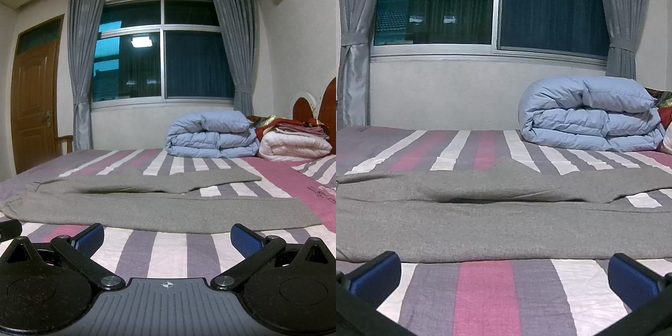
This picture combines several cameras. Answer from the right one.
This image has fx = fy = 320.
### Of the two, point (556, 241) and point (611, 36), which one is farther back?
point (611, 36)

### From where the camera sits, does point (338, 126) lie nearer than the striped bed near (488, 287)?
no

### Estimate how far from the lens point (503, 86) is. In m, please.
1.95

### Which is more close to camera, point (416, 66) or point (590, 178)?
point (590, 178)

